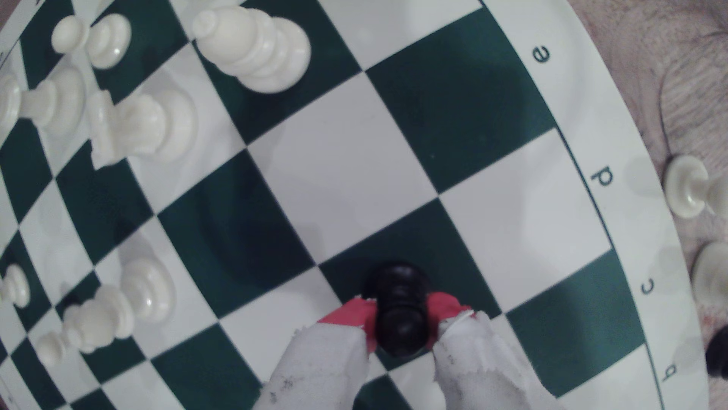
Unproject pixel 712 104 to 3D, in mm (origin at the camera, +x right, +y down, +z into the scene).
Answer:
(106, -35, 108)

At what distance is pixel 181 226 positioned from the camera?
12.7 centimetres

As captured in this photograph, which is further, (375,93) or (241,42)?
(375,93)

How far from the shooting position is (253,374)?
13.3cm

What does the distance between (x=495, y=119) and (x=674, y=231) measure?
6.6cm

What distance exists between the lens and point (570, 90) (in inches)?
4.41

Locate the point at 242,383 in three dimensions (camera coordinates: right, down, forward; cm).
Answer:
(-4.4, 5.4, 13.4)

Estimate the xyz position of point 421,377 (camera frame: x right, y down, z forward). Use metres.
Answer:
(0.011, 0.047, 0.128)

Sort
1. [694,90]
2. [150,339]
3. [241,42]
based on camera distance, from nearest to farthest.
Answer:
[241,42] → [694,90] → [150,339]

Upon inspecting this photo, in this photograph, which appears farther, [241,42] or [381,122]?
[381,122]

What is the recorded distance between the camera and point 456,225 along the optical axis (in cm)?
12.1

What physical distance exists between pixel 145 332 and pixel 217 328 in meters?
0.031

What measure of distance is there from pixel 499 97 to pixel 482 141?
0.012 metres

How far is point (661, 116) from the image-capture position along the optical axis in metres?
0.111

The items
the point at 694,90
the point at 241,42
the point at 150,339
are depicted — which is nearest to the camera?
the point at 241,42

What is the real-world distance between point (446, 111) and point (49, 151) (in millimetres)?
140

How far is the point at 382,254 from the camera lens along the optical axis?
123 mm

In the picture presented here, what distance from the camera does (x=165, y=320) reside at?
0.437 ft

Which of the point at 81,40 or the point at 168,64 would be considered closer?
the point at 81,40

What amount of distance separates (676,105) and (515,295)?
0.251ft

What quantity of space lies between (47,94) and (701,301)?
0.734 feet

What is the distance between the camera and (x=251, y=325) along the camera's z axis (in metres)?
0.130

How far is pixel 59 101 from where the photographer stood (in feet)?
0.368
